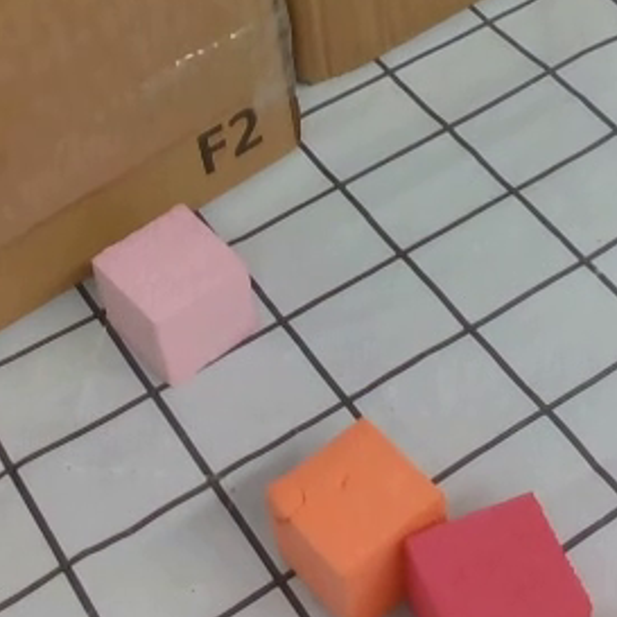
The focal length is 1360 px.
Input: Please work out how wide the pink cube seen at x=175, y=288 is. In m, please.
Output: I'd say 0.047 m.
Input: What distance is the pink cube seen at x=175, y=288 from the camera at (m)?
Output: Depth: 0.430 m.
